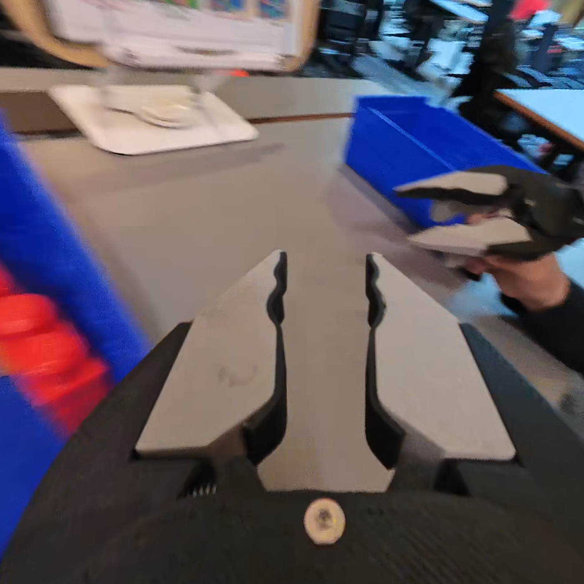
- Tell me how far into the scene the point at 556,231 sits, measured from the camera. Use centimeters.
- 26.1 centimeters.
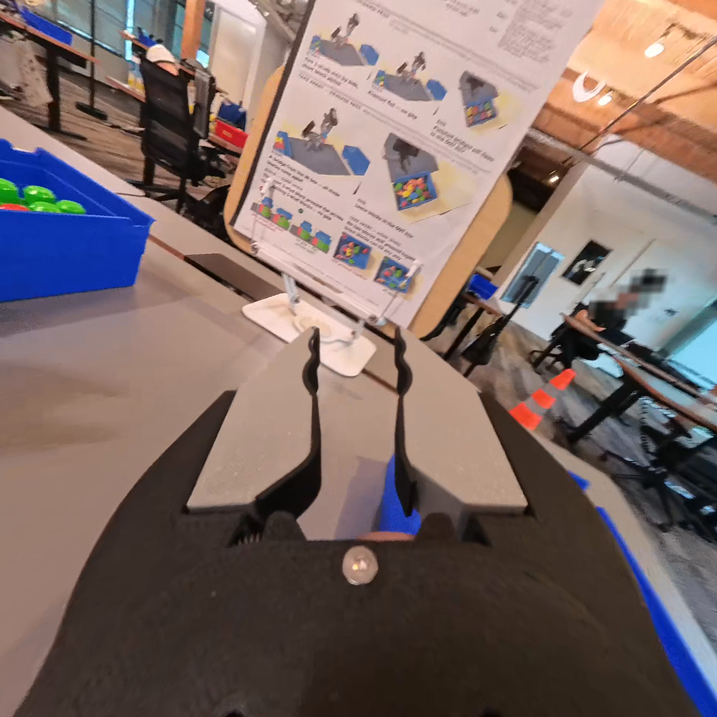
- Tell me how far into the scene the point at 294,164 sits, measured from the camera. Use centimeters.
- 39.2 centimeters.
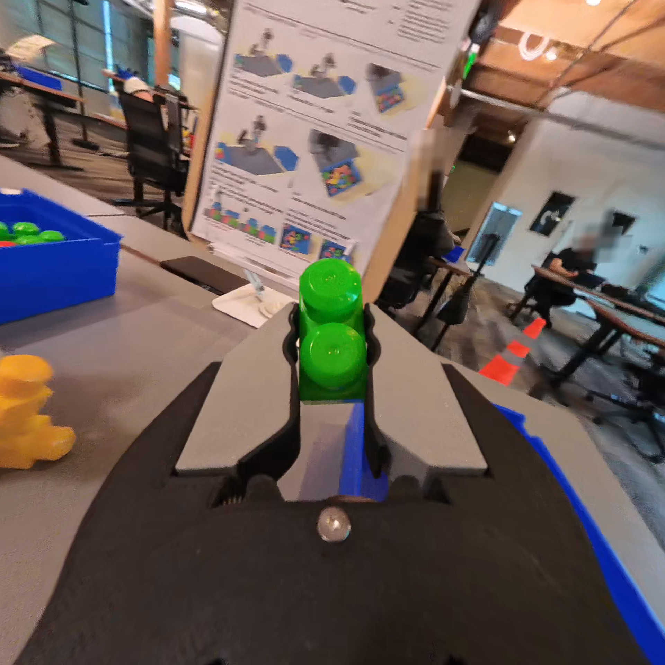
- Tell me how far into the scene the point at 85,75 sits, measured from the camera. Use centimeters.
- 475.2 centimeters.
